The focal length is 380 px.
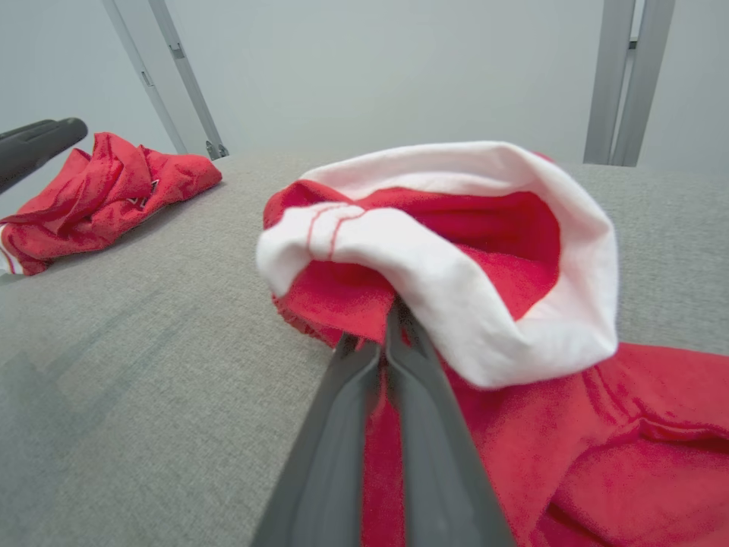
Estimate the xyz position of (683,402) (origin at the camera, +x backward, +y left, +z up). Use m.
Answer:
(-0.126, -0.111, -0.045)

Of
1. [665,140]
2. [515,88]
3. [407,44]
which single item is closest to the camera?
[665,140]

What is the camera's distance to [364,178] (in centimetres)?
13.7

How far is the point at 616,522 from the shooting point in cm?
10.9

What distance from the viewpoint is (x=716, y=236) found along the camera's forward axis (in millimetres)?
206

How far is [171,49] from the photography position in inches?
38.54

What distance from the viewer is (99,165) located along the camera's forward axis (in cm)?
35.7

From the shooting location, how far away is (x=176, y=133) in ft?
3.432

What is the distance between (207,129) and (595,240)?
3.884 ft

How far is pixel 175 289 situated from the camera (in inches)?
10.95

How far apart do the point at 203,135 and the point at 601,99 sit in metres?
1.011

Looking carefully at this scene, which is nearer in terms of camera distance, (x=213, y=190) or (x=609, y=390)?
(x=609, y=390)

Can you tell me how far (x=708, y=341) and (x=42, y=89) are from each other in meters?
1.131

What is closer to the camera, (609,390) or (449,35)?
(609,390)

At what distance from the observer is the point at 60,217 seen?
0.335 meters

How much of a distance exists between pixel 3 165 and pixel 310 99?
0.748 m

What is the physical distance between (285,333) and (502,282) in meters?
0.130

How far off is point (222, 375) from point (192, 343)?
0.040 metres

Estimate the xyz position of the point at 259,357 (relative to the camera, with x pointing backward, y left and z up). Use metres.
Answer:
(-0.206, 0.057, -0.046)

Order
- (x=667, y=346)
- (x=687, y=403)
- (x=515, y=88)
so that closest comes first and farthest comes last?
(x=687, y=403), (x=667, y=346), (x=515, y=88)

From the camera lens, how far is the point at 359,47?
68.8 cm

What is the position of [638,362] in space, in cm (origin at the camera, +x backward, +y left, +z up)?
(-14.3, -10.7, -3.5)

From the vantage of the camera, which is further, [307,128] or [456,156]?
[307,128]
